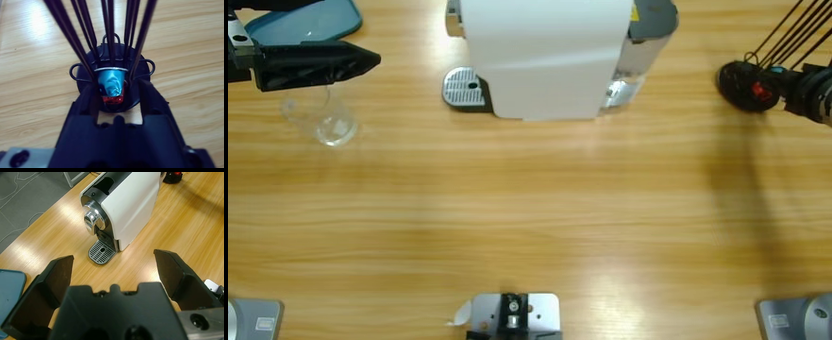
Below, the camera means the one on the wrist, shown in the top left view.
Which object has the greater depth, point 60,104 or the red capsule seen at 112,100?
Point 60,104 sits farther back.

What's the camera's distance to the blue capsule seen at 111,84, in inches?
Depth: 4.3 inches.

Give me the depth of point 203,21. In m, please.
That's 0.206 meters.

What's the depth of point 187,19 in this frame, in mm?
Its depth is about 208 millimeters.

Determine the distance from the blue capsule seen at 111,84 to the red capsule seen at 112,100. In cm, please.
It's about 2.5 centimeters.

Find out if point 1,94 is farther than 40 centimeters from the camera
Nope.

